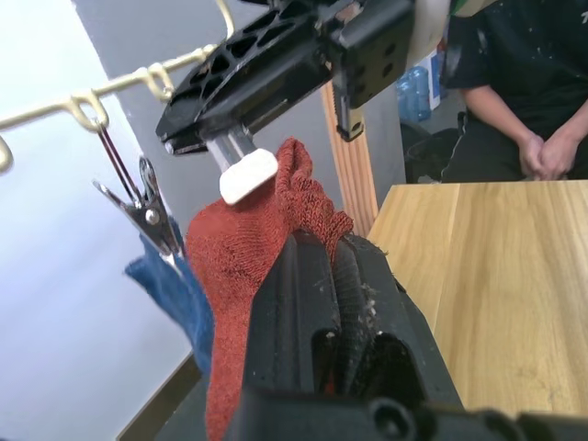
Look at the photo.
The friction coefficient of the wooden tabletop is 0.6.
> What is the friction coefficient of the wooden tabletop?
0.6
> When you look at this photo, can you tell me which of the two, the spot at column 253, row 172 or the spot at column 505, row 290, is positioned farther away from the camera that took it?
That's the spot at column 505, row 290.
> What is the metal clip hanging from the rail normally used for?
It is used to hold cloth or other light items so they can hang.
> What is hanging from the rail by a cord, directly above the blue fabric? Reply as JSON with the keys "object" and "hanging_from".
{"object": "metal clip", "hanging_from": "rail"}
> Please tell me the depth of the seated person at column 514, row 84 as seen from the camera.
Roughly 85.8 centimeters from the viewpoint.
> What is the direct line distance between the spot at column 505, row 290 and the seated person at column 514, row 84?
Around 73.1 centimeters.
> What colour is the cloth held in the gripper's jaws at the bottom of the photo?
Rusty red
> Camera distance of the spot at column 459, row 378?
30.5 centimeters from the camera.
